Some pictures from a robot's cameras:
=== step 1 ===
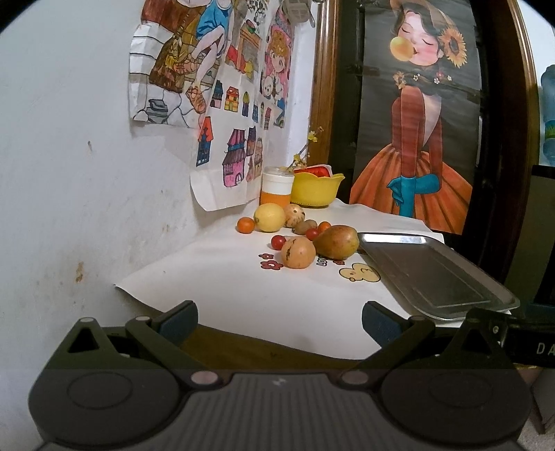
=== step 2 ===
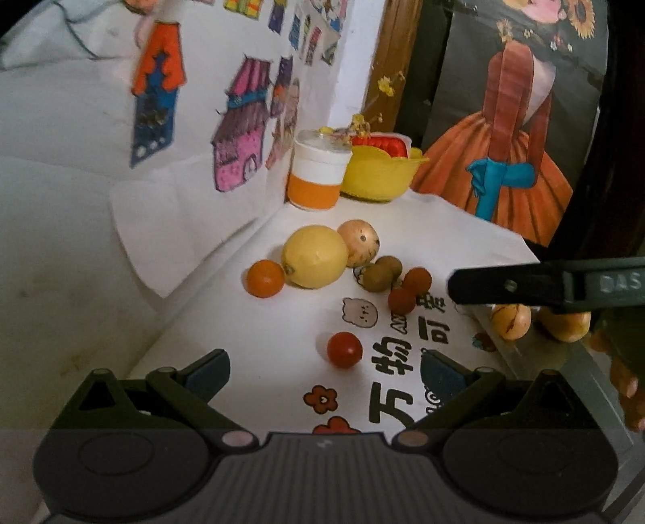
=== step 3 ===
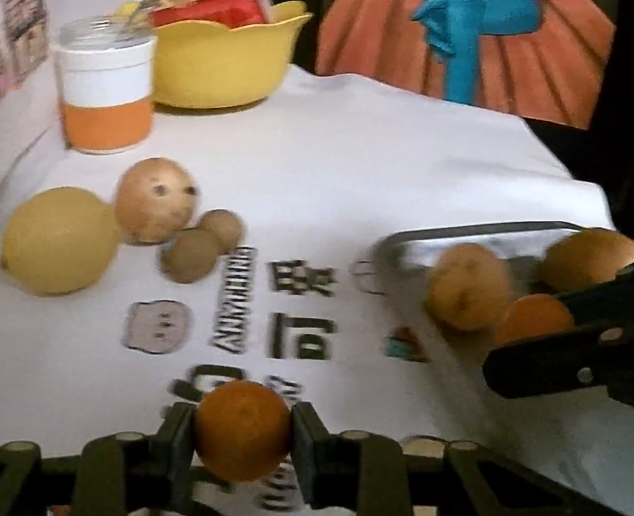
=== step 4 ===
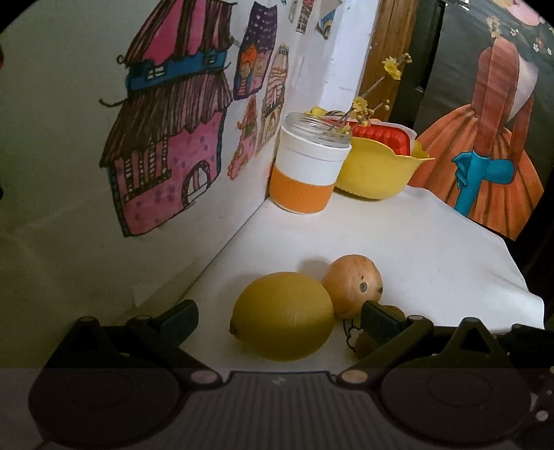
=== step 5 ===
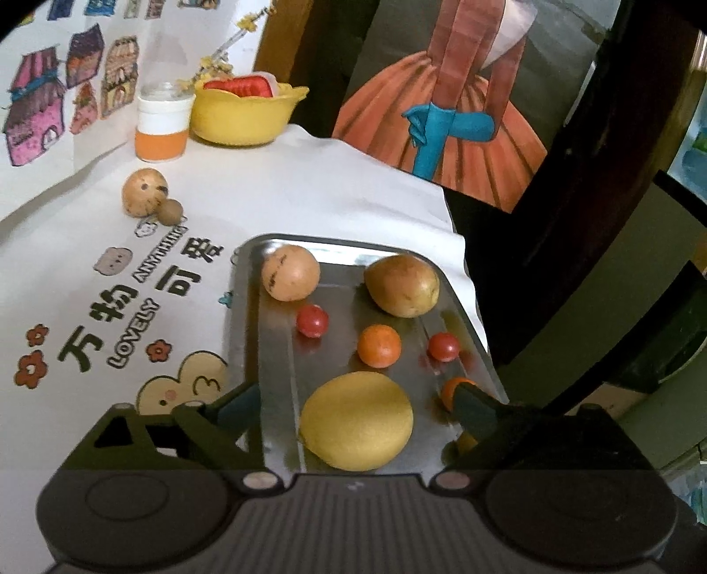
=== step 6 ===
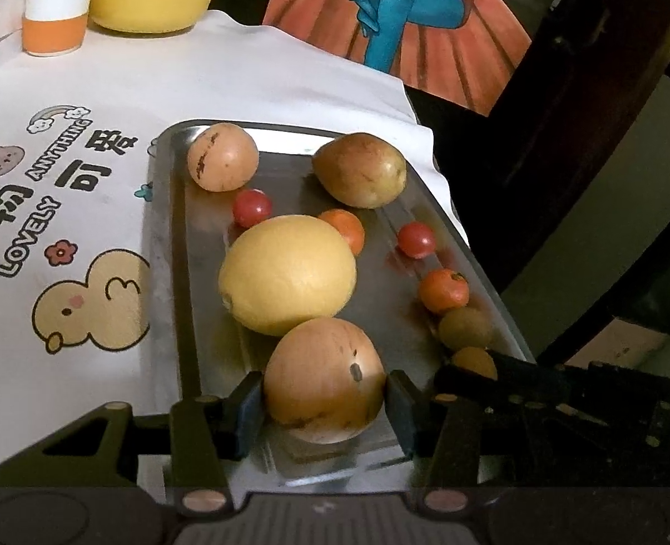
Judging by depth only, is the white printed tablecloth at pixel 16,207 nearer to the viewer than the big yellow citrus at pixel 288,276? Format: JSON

{"value": false}

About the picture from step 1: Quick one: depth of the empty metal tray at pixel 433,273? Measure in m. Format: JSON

{"value_m": 0.371}

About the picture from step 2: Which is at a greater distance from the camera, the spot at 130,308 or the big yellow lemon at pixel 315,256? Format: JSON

{"value": "big yellow lemon at pixel 315,256"}

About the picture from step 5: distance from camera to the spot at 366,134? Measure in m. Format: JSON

{"value_m": 0.808}

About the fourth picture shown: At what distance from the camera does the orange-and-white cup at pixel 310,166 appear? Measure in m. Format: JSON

{"value_m": 0.271}

